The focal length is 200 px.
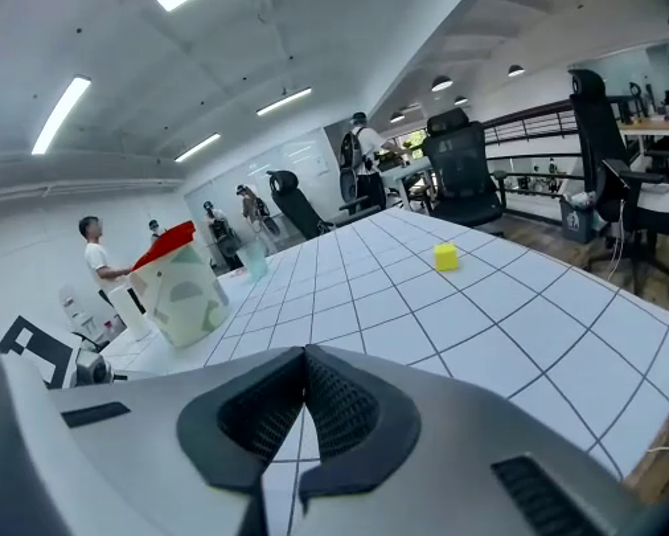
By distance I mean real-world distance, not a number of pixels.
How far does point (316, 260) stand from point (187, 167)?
20.034 ft

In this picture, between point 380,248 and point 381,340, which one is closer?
point 381,340

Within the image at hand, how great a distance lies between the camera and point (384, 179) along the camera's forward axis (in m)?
2.364

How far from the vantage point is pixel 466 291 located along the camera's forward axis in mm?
235

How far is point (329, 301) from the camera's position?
33.8 cm

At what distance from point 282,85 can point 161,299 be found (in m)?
5.416

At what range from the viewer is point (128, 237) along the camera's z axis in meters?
2.723

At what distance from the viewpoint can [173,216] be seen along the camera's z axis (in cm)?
413.9

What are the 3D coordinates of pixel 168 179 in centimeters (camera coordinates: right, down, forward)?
(-417.4, -219.6, 372.1)

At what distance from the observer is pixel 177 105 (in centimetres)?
249.3

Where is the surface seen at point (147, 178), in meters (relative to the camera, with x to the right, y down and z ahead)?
(-4.307, -2.023, 3.149)

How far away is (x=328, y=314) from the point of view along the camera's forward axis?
30.5 cm

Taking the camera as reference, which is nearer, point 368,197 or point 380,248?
point 380,248

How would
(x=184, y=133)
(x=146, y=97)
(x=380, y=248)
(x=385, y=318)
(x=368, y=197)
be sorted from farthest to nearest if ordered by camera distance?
(x=184, y=133), (x=146, y=97), (x=368, y=197), (x=380, y=248), (x=385, y=318)

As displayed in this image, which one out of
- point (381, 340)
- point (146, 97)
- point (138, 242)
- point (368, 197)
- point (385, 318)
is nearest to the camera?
point (381, 340)

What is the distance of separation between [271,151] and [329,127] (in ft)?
5.341

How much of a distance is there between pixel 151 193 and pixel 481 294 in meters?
6.014

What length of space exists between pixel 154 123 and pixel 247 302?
5.150 m

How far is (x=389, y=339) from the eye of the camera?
0.728 feet

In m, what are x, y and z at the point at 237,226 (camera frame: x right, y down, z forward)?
(-2.659, -1.104, 4.990)

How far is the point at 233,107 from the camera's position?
11.472 feet

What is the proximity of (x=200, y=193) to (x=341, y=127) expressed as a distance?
4272 mm
